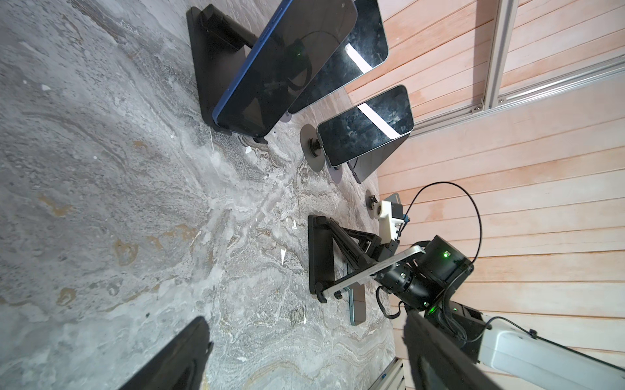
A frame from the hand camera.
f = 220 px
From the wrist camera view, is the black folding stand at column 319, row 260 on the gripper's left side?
No

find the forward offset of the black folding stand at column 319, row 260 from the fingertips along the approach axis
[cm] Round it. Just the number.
21

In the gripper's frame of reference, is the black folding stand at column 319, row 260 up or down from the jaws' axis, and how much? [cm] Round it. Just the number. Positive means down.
15

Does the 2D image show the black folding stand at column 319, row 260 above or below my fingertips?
Above

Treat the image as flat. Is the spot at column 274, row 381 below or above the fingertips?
Below

